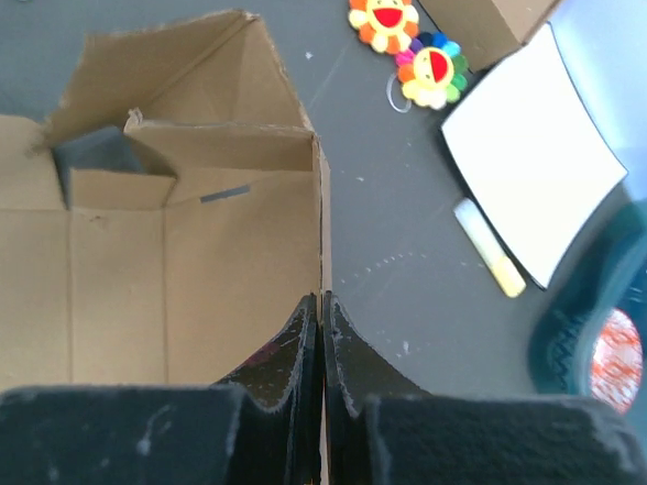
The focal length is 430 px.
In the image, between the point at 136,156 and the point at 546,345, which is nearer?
the point at 136,156

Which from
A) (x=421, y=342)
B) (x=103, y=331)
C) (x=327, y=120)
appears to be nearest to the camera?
(x=103, y=331)

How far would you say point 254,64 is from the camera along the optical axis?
161 millimetres

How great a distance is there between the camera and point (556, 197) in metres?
0.477

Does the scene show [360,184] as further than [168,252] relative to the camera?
Yes

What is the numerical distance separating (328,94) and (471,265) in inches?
8.74

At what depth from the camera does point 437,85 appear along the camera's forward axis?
40.0 cm

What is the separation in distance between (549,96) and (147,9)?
41.6 centimetres

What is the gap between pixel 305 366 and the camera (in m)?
0.087

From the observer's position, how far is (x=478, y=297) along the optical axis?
44.2cm

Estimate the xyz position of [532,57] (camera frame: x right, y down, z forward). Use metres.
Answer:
(0.228, -0.202, 0.464)

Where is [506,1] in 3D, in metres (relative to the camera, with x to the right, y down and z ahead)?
(0.166, -0.219, 0.385)

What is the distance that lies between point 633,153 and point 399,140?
15.03 inches

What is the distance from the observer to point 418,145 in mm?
413

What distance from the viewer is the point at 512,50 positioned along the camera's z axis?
399 millimetres

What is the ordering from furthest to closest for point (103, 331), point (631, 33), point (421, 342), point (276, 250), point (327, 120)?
point (631, 33) → point (421, 342) → point (327, 120) → point (103, 331) → point (276, 250)

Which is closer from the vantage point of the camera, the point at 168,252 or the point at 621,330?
the point at 168,252

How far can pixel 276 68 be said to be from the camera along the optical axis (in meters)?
0.154

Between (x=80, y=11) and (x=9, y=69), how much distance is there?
61 mm

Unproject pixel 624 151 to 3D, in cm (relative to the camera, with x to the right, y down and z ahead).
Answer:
(40.7, -12.4, 56.9)

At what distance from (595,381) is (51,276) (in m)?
0.546

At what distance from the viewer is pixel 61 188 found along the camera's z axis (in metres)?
0.280

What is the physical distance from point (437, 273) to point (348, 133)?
16.0cm
